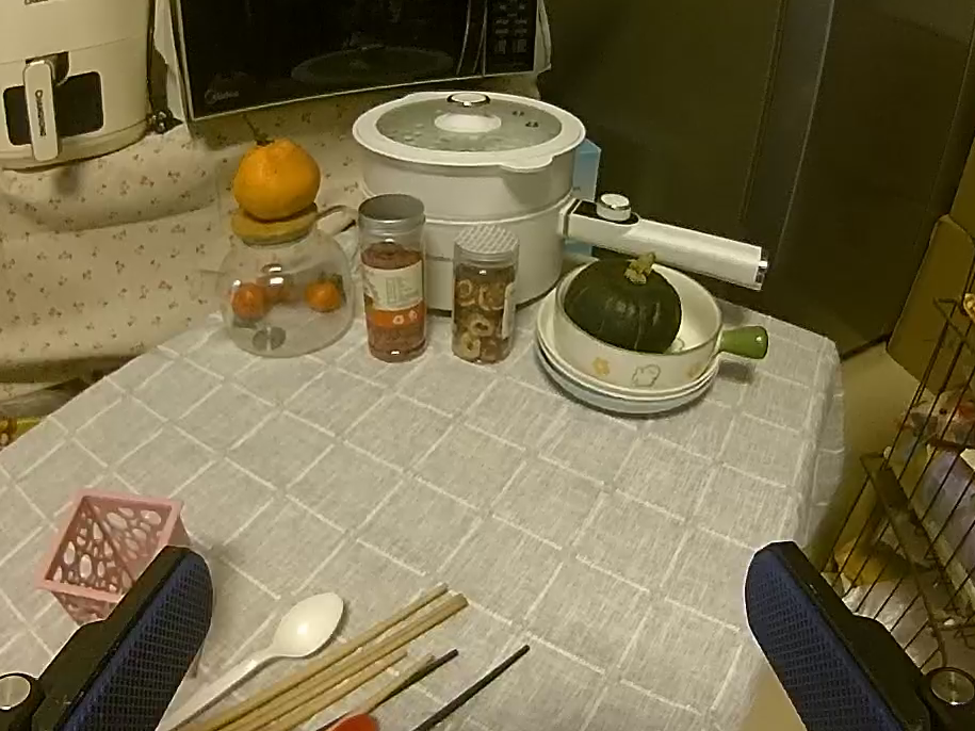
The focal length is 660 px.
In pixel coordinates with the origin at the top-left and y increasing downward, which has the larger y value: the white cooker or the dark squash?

the dark squash

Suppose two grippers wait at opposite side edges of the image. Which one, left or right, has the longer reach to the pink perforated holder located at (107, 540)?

right

